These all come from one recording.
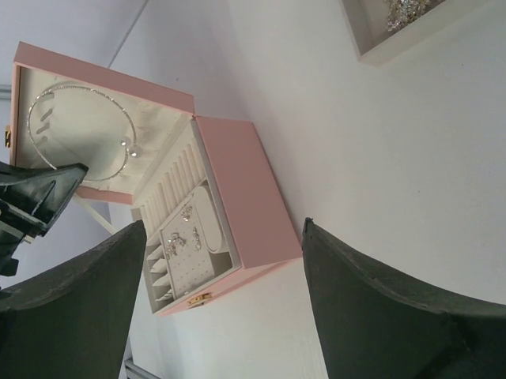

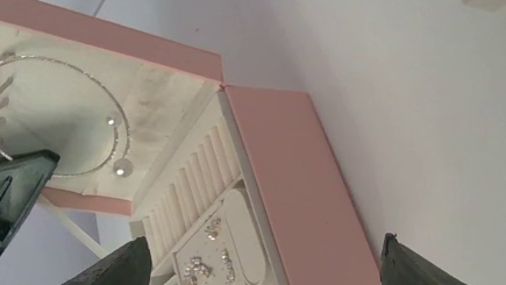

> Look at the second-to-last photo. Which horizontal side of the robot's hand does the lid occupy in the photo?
left
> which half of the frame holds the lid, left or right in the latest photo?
left
